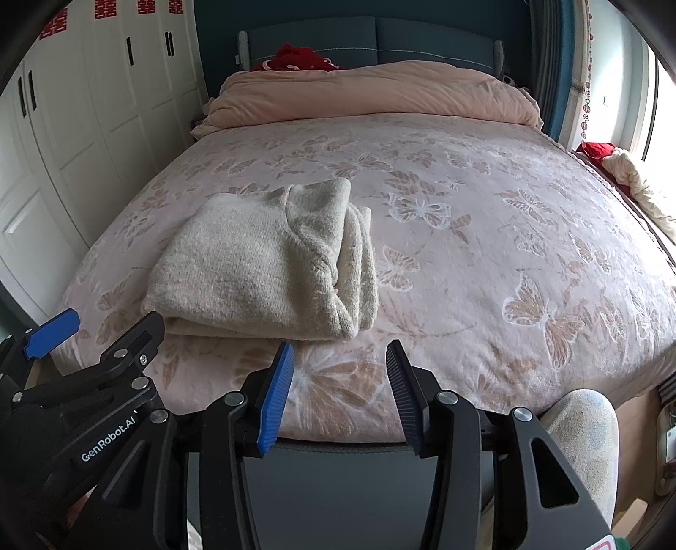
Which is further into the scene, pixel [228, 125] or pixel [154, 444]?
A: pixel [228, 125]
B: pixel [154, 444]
A
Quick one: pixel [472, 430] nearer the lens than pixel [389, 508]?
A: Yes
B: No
A
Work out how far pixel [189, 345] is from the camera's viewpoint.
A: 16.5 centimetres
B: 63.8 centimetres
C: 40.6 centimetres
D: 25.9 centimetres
D
